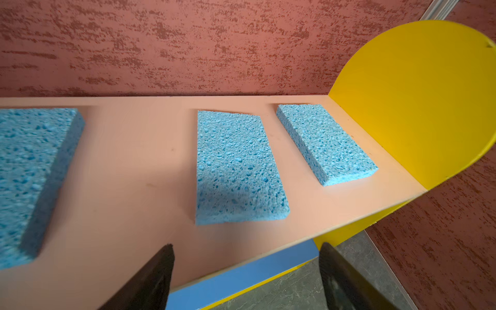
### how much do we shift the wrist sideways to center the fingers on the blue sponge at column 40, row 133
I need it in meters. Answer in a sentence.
It comes to 0.162 m to the left.

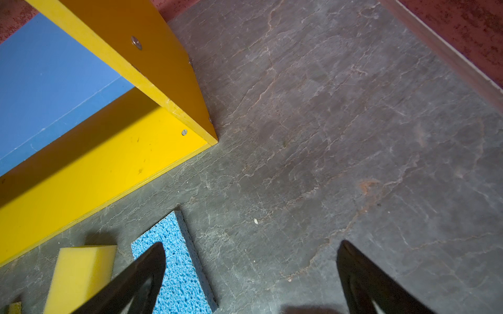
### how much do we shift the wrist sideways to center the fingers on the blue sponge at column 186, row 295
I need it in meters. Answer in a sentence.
It comes to 0.072 m to the left.

